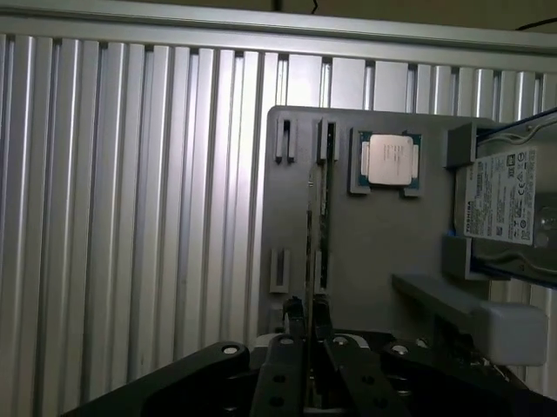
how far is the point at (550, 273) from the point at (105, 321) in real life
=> 33.1 centimeters
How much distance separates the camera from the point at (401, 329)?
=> 29.7 centimeters
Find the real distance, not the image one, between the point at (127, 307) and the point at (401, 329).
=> 24.1 centimeters
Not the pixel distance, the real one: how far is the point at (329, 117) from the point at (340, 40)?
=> 7.7 centimeters
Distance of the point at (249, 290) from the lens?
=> 30.8 centimeters
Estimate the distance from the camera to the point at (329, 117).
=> 29.8 centimeters
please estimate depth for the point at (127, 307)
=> 30.0 centimeters
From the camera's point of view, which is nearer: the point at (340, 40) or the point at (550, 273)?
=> the point at (550, 273)
